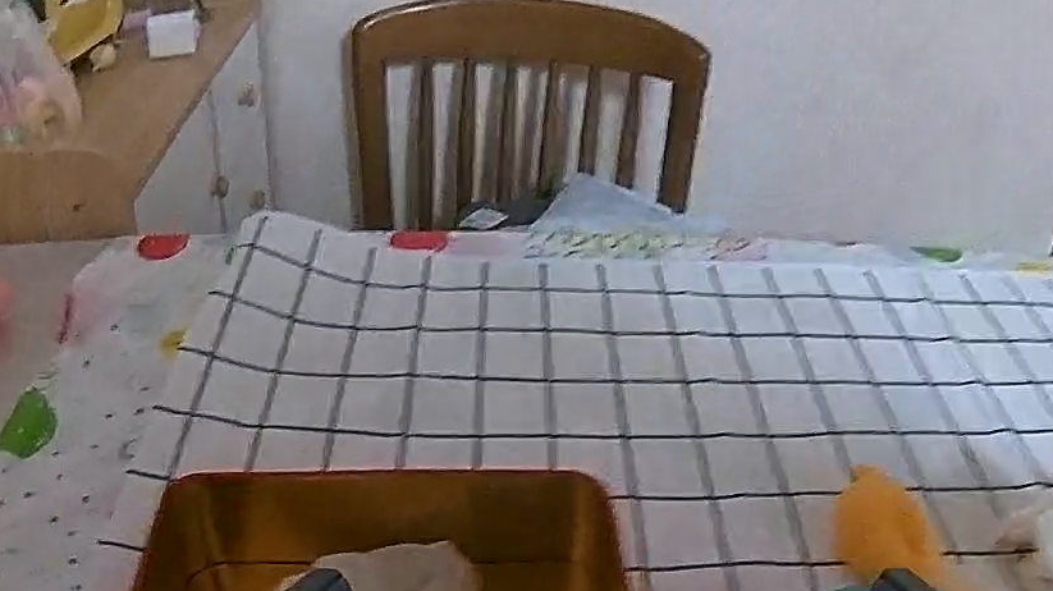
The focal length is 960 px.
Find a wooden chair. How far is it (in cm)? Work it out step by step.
Pixel: (525, 102)
Edges: (347, 118), (704, 100)
Span in the image = sqrt((704 - 347)^2 + (118 - 100)^2) = 357 px
True span ≈ 45.8 cm
Distance from the camera = focal length * true span / span in the image = 960 * 45.8 / 357 = 123.2 cm
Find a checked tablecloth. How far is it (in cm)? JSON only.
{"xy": [750, 374], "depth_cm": 55.9}
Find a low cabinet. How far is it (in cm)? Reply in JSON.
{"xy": [188, 102], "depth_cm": 81.8}
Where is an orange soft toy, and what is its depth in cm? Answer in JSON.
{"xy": [884, 526], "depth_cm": 41.5}
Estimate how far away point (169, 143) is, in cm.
75.2
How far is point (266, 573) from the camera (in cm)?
38.9
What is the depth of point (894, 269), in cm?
67.8
